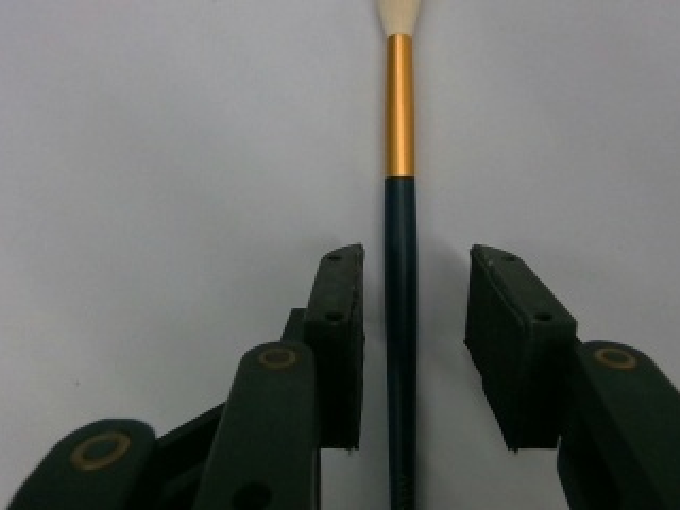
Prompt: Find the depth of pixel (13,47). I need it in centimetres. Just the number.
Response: 11.9

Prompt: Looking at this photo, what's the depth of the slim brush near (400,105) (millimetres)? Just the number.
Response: 109

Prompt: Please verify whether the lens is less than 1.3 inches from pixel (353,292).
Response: No

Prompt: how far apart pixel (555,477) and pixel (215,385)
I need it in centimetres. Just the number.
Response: 8.6

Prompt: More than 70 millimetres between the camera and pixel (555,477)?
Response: Yes

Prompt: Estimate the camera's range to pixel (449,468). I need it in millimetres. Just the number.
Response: 110

